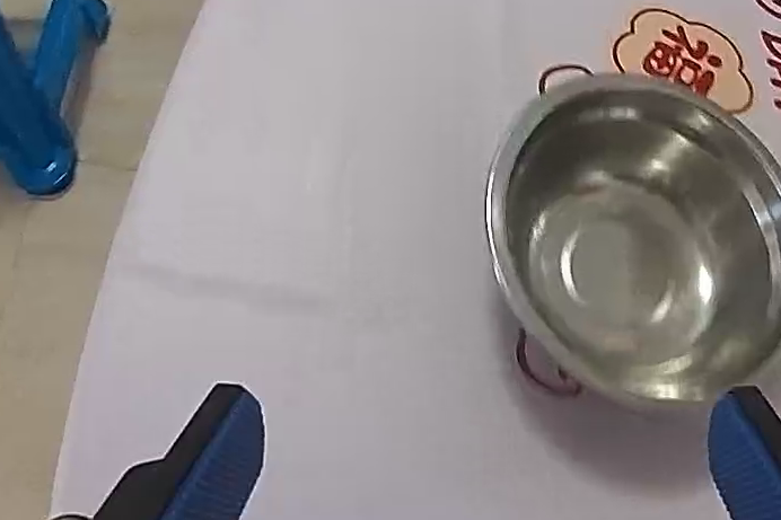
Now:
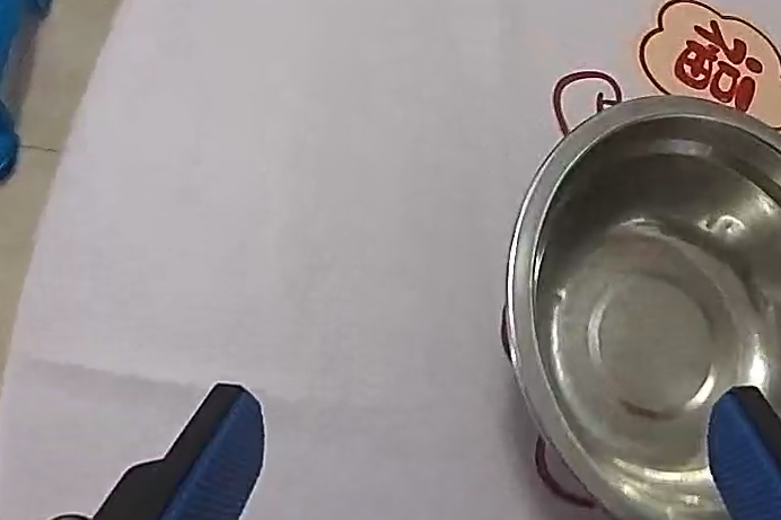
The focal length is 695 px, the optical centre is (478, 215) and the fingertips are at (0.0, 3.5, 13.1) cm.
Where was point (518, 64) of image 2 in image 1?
[511, 60]
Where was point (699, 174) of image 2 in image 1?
[647, 136]
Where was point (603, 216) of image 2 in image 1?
[566, 170]
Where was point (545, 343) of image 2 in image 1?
[525, 264]
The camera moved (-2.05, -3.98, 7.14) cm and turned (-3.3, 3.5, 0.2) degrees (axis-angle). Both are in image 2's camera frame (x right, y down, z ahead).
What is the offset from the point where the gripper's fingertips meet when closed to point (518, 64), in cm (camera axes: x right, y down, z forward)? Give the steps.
Match in image 1: (511, 60)
Lens distortion: small
With the camera's turn undone = (511, 60) rotated by (3.3, -3.5, -0.2) degrees = (468, 18)
Shift in x = 468 - 518 = -50 px
Pixels from centre = 468 - 478 = -10 px
Depth = (focal length · move right - pixels from centre · move ahead) / shift = (695 · (-2.05) - (-10) · 7.14) / (-50) = (-1424.75 - (-71.4)) / (-50) = -1353.35 / (-50) = 27.1 cm
Right of the camera = (x - centre x) · depth / focal length = (518 - 478) · 27.1 / 695 = 1.6 cm
Down from the camera = (y - centre y) · depth / focal length = (64 - 215) · 27.1 / 695 = -5.9 cm
From the fingertips = (right, down, depth) - fingertips = (1.6, -5.9, 27.1) - (0.0, 3.5, 13.1) = (1.6, -9.4, 14.0) cm
Between the fingers? no
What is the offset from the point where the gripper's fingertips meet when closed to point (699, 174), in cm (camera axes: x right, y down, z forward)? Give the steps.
Match in image 1: (647, 136)
Lens distortion: small
With the camera's turn undone = (647, 136) rotated by (3.3, -3.5, -0.2) degrees = (603, 96)
Shift in x = 603 - 699 = -96 px
Pixels from centre = 603 - 478 = 125 px
Depth = (focal length · move right - pixels from centre · move ahead) / shift = (695 · (-2.05) - 125 · 7.14) / (-96) = (-1424.75 - 892.5) / (-96) = -2317.25 / (-96) = 24.1 cm
Right of the camera ≈ 7.9 cm
Down from the camera ≈ -1.5 cm
From the fingertips = (right, down, depth) - fingertips = (7.9, -1.5, 24.1) - (0.0, 3.5, 13.1) = (7.9, -5.0, 11.0) cm
Between the fingers? no
